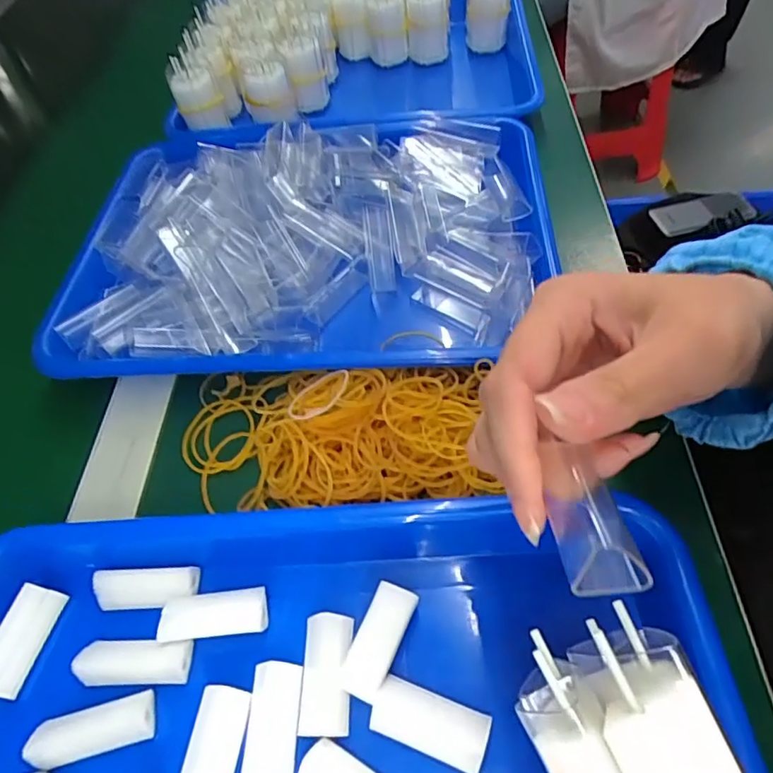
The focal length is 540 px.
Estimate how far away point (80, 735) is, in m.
0.22
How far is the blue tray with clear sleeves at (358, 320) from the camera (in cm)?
38.2
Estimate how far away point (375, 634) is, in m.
0.23
